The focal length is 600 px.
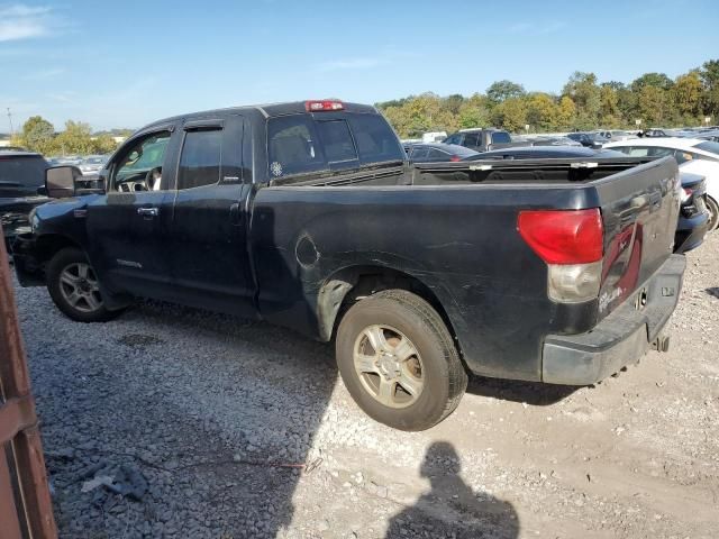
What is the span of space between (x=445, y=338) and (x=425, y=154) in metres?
12.5

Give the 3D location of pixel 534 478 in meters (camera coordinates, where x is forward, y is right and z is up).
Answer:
(3.26, 0.96, -1.15)

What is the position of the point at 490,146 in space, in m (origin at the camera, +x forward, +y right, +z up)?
(18.72, 4.12, 3.87)

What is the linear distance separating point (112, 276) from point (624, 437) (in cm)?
433

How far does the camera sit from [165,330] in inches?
225

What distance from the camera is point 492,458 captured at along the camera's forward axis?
11.4 feet

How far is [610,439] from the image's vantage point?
3582mm

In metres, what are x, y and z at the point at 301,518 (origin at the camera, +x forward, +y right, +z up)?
(2.97, -0.29, -1.24)

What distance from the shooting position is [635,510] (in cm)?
296

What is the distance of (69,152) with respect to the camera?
47000 mm

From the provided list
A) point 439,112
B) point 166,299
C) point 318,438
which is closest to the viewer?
point 318,438

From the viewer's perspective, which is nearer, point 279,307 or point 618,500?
point 618,500

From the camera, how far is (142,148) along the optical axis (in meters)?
5.21

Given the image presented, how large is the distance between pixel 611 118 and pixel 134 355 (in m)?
66.4

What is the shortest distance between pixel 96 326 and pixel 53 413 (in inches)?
76.9

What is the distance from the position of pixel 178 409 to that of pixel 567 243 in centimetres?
279

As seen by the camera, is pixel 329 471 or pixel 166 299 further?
pixel 166 299

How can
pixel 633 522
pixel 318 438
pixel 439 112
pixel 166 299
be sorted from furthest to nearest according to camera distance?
1. pixel 439 112
2. pixel 166 299
3. pixel 318 438
4. pixel 633 522

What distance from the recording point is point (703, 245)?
871cm

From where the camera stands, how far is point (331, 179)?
4.50 meters

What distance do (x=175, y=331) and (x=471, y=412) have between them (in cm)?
304

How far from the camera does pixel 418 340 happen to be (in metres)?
3.46
